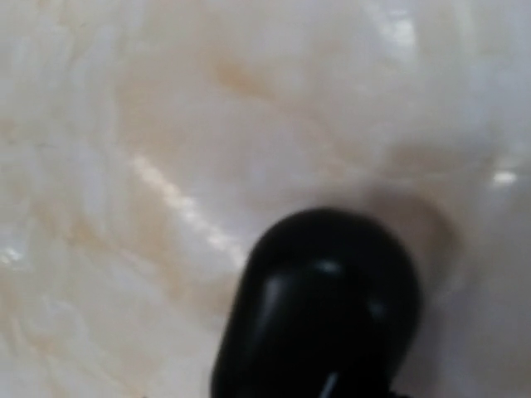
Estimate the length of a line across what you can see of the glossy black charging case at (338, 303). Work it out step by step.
True span ≈ 4.1 cm
Edge pixels: (234, 303), (420, 303)
Apparent span = 420 − 234 = 186 px
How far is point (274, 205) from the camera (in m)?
0.105
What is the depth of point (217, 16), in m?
0.103
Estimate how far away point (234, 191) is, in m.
0.108
